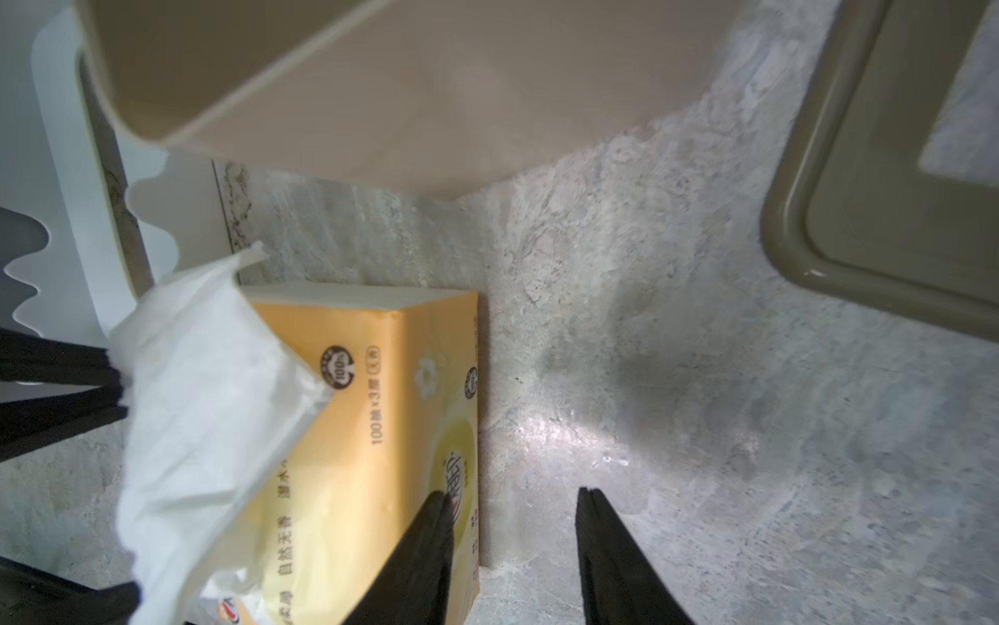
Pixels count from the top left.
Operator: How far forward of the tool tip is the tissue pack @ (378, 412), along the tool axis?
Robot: 1.2 centimeters.
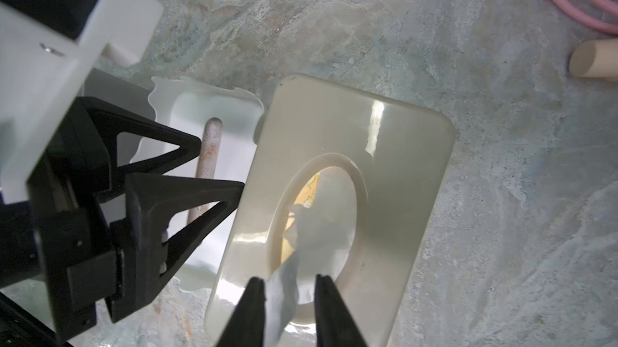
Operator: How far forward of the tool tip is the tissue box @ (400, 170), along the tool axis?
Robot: 5.9 centimeters.
